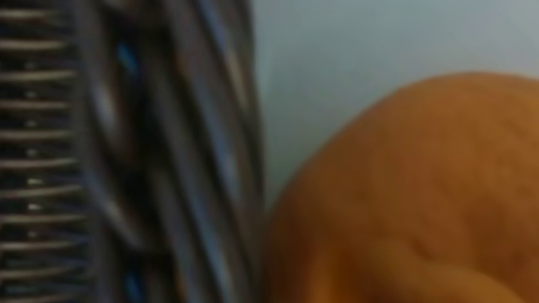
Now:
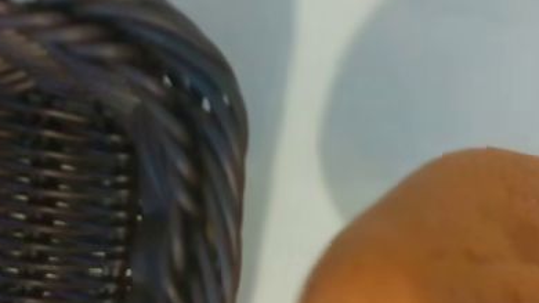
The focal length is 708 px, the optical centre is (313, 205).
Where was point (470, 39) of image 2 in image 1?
out of view
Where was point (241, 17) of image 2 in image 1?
out of view
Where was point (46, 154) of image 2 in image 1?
out of view
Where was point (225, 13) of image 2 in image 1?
out of view
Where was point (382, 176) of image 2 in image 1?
out of view
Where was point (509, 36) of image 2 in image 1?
out of view
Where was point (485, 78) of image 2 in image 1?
out of view
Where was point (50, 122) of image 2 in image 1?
out of view
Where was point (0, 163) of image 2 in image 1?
out of view
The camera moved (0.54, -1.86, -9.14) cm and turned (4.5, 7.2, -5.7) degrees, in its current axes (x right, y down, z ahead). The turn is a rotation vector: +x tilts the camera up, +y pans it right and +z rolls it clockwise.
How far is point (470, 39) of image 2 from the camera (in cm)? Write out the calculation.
Match in image 1: out of view, so can't triangulate
Estimated depth ≈ 23.0 cm
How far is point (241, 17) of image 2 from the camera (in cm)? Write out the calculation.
Match in image 1: out of view, so can't triangulate
Estimated depth ≈ 22.9 cm
